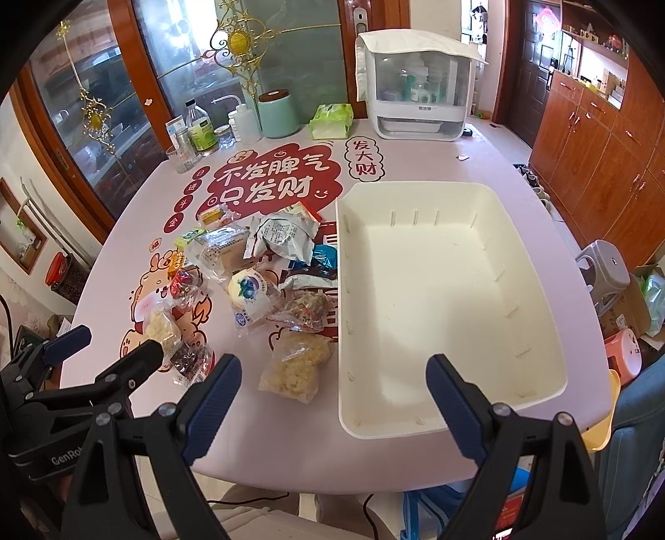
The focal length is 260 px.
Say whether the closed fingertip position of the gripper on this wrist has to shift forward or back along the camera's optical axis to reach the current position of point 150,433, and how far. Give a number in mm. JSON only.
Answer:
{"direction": "back", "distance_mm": 72}

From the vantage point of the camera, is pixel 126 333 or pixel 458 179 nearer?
pixel 126 333

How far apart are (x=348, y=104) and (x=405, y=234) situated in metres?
0.488

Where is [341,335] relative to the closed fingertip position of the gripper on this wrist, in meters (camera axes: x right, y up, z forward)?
(0.006, -0.008, 0.096)

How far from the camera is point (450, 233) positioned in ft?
1.251

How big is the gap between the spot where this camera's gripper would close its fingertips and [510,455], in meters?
0.097

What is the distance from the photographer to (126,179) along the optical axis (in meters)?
1.178

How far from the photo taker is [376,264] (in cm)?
36.4

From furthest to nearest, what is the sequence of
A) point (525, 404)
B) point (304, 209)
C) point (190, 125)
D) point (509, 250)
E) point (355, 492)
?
point (190, 125) → point (304, 209) → point (509, 250) → point (355, 492) → point (525, 404)

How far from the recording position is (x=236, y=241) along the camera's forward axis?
1.162 feet

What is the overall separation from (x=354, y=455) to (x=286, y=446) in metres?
0.078

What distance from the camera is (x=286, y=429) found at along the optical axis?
0.858ft

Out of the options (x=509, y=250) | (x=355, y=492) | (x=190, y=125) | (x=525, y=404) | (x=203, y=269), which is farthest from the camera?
(x=190, y=125)

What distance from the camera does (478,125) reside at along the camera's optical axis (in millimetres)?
2098

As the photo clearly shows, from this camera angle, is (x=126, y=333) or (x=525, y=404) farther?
(x=126, y=333)

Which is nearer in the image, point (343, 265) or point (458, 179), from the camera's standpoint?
point (343, 265)

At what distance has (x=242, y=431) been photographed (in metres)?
0.262

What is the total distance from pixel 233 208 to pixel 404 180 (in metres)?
0.354

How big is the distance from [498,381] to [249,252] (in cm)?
38.2

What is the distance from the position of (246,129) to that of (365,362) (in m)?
0.697

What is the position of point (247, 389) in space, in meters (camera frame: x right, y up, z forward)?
(-0.110, -0.131, 0.291)

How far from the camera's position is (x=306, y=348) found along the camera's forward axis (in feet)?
0.940

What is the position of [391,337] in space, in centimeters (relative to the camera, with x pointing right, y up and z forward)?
(7.2, -6.4, 30.7)

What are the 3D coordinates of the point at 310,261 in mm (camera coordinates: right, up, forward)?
(-31, 35, 351)

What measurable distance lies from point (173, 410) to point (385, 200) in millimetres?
361

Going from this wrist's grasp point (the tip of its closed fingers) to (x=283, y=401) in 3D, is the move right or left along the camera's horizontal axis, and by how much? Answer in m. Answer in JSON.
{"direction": "left", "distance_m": 0.061}

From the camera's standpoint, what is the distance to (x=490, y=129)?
2043 mm
